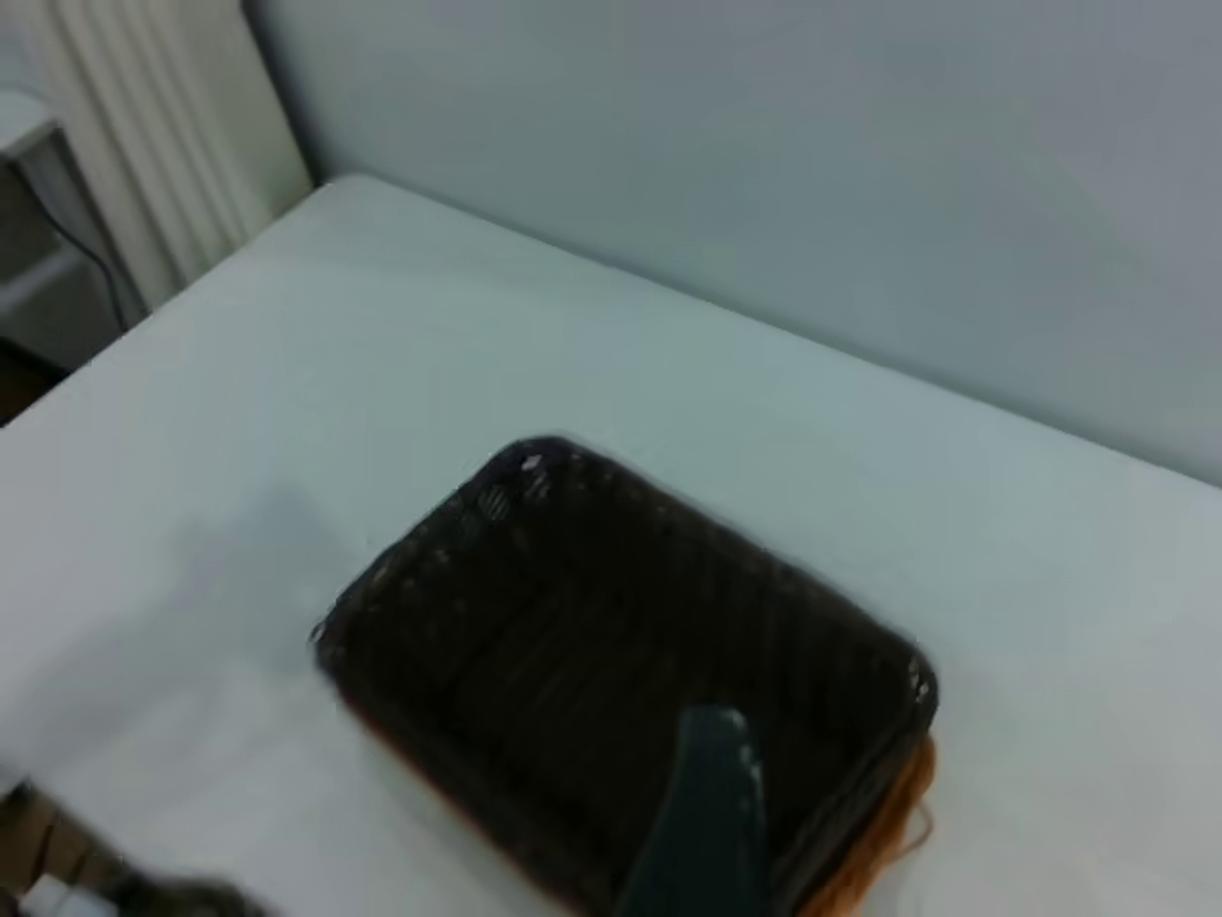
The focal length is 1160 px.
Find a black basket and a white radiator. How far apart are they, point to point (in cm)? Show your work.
Black basket: pixel (575, 652), depth ≈ 73.1 cm
White radiator: pixel (155, 134), depth ≈ 103.3 cm
Difference across the image ≈ 55.7 cm
Depth difference = 103.3 − 73.1 = 30.2 cm
Straight-line distance = √(difference across the image² + depth difference²) = √(55.7² + 30.2²) = 63.4 cm
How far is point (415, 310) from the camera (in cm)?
100.1
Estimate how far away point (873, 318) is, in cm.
87.6
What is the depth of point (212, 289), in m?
1.051
